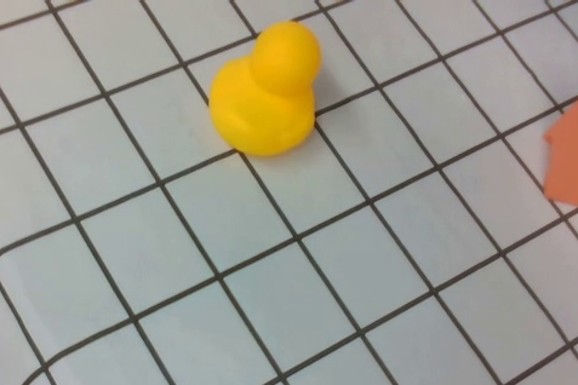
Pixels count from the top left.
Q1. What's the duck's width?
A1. Approx. 4.5 centimeters.

